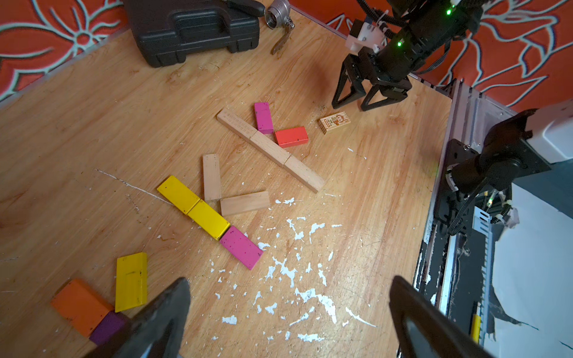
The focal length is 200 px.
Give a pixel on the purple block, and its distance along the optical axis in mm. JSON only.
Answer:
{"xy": [106, 327], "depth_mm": 235}

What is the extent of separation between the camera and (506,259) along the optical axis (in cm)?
37.4

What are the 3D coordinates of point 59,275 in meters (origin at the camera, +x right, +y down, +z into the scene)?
(-0.295, 0.123, 0.256)

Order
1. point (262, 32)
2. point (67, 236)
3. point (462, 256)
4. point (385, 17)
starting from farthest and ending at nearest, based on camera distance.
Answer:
point (262, 32) > point (462, 256) > point (385, 17) > point (67, 236)

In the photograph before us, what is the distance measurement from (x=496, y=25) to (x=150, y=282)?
82.3 centimetres

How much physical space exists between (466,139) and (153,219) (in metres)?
0.667

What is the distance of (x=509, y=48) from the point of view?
1.555 feet

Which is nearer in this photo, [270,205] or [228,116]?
[270,205]

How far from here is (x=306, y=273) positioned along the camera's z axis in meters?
0.306

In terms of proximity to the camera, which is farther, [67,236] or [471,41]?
[471,41]

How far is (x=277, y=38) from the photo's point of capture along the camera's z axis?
0.498 metres

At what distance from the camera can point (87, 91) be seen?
35.7cm

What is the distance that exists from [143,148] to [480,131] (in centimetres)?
74.5

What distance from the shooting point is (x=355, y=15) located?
575mm

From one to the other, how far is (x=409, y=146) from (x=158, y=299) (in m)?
0.487

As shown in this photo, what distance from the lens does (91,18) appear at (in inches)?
15.54

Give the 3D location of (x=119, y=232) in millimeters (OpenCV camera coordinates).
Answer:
(-243, 79, 284)

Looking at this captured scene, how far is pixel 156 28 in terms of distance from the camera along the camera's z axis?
355 mm
